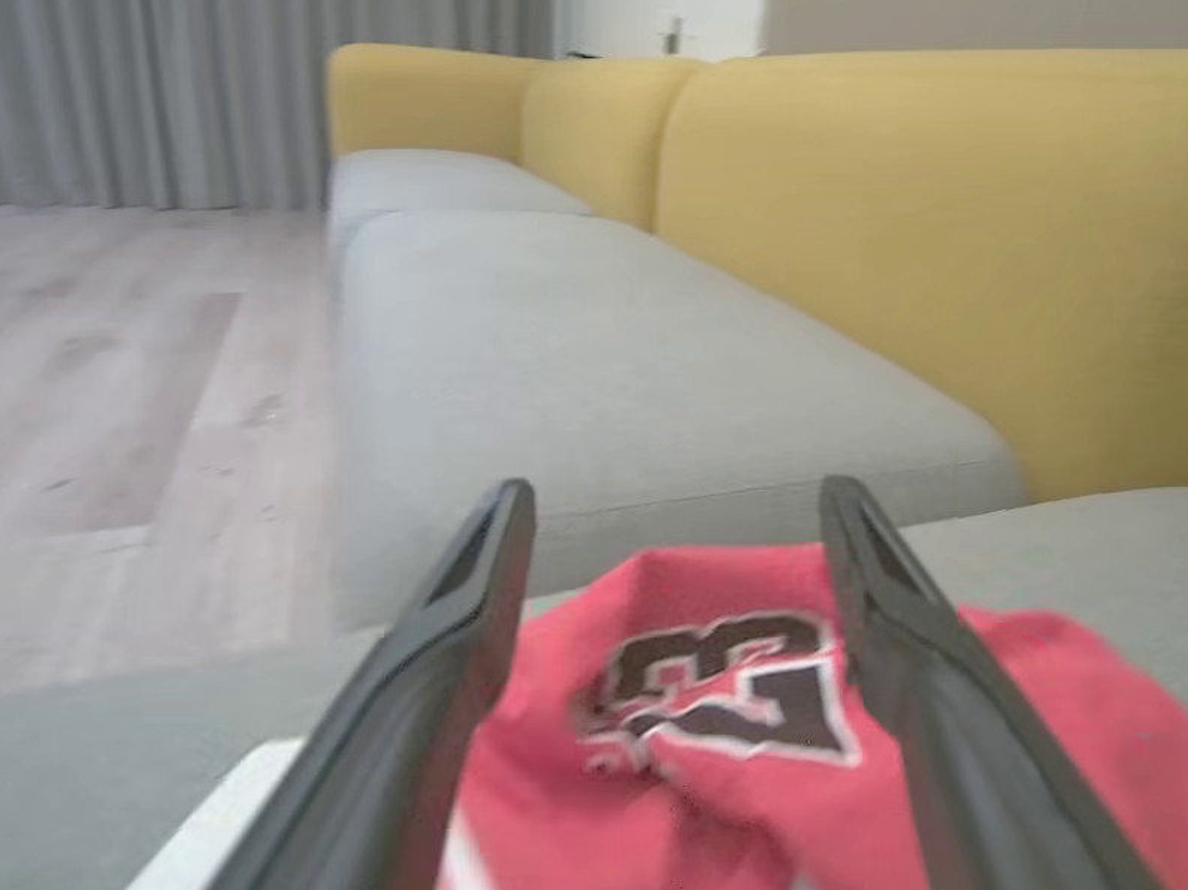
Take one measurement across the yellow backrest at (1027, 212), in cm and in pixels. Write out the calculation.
Physical size ≈ 43.7 cm
Opposite edges: (1027, 53), (1027, 478)
Size in the image = 478 − 53 = 425 px
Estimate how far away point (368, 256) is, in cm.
105.7
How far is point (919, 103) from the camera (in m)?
0.831
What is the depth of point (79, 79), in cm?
262.0
